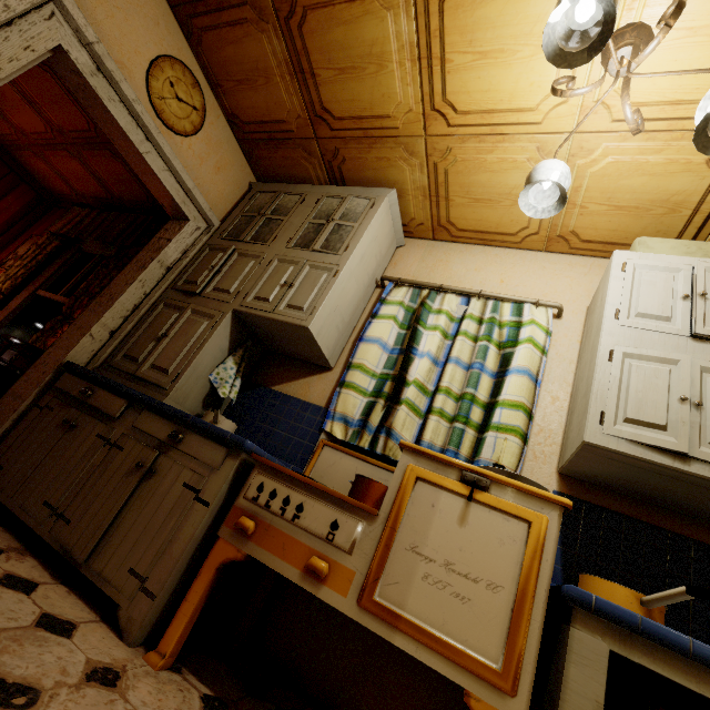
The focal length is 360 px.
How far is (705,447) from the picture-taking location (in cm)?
132

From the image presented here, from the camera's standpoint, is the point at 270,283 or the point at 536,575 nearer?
the point at 536,575

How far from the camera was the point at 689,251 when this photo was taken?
1883 mm

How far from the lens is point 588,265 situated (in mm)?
2451

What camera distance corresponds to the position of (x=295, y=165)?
115 inches

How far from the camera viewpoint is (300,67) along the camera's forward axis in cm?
224

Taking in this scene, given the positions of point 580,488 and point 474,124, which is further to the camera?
point 474,124

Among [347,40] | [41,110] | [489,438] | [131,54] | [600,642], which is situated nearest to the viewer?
[600,642]

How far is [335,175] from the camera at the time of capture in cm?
283

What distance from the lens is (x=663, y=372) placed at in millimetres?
1477

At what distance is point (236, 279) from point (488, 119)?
185cm

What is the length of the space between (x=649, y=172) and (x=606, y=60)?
2.15ft

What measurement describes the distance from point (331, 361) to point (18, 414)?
6.11 ft

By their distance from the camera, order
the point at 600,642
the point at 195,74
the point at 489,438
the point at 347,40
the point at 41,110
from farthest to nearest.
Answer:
1. the point at 41,110
2. the point at 195,74
3. the point at 347,40
4. the point at 489,438
5. the point at 600,642

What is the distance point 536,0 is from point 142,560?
292 cm

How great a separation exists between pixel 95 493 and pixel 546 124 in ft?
9.71

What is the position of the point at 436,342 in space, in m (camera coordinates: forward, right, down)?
(2.32, 0.53, -0.08)

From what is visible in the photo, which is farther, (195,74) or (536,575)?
(195,74)

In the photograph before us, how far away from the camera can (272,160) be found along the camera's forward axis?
297cm

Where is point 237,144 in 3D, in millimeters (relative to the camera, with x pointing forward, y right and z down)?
(2971, -979, -1759)

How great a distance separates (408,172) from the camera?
2.54 meters

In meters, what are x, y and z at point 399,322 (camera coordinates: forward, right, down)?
(2.53, 0.32, -0.23)

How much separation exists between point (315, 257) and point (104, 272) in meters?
2.64
